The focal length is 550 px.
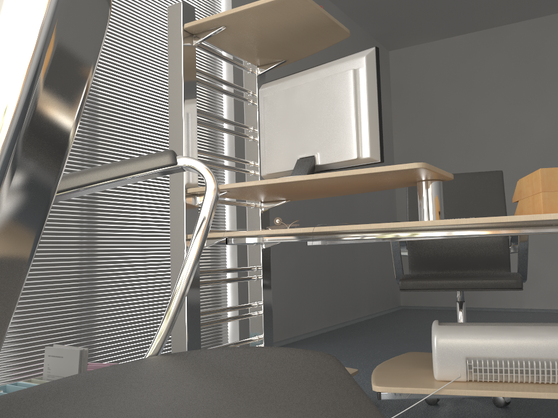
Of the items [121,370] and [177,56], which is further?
[177,56]

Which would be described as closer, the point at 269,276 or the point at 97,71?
the point at 269,276

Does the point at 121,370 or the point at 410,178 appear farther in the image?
the point at 410,178

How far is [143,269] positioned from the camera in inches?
117

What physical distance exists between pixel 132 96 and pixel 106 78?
0.18 m

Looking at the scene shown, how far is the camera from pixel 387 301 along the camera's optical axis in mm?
5808

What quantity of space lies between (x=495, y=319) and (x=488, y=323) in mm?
3719

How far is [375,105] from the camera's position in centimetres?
172

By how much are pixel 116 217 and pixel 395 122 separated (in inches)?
167

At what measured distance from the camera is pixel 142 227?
2.98 meters

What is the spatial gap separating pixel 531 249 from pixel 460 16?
246 centimetres

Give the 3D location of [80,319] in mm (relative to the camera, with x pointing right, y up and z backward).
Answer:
(-937, -524, -2598)

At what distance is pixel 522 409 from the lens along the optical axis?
2.18 metres

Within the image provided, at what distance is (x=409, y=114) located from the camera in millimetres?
6229

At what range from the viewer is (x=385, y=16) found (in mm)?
5457

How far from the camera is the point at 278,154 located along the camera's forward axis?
1956 mm

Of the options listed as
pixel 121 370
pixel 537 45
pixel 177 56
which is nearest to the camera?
pixel 121 370

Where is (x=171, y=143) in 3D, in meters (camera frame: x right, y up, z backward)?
(-0.38, 0.23, -1.94)

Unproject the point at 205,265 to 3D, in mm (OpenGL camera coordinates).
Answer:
(-458, -352, -3398)

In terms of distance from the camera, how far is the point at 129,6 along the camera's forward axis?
300 centimetres

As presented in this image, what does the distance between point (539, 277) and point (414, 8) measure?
2.93 meters

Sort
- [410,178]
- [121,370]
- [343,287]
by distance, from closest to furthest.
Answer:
[121,370], [410,178], [343,287]

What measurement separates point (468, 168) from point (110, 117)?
13.7 ft
